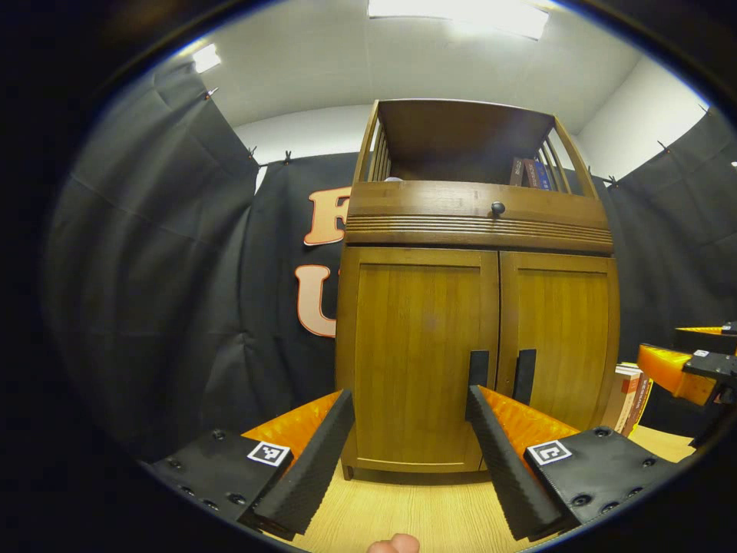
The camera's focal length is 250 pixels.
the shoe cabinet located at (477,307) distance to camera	38.0 cm
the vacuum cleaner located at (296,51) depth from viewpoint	not visible
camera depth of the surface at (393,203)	45.7 cm
